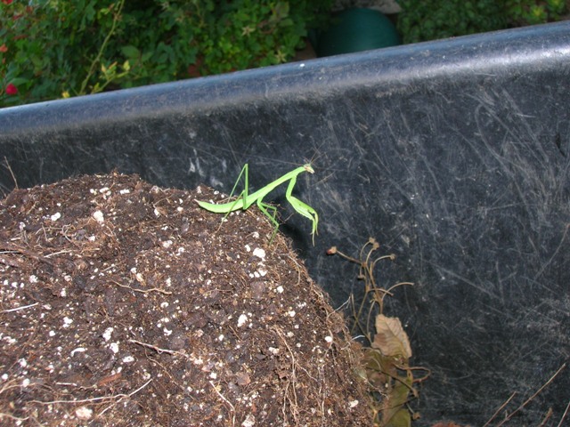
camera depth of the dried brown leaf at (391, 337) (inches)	27
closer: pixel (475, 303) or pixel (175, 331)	pixel (175, 331)
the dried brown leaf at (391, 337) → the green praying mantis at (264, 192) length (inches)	5
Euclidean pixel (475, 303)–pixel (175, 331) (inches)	8
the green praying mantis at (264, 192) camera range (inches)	24
